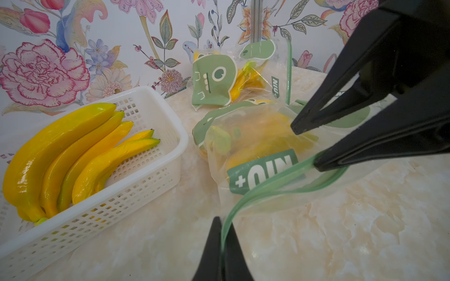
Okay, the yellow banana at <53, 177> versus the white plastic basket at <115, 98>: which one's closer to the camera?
the yellow banana
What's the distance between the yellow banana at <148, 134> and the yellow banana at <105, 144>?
0.090 m
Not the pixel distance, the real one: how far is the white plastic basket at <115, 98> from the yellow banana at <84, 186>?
0.190 m
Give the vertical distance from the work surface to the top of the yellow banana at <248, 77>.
0.101 m
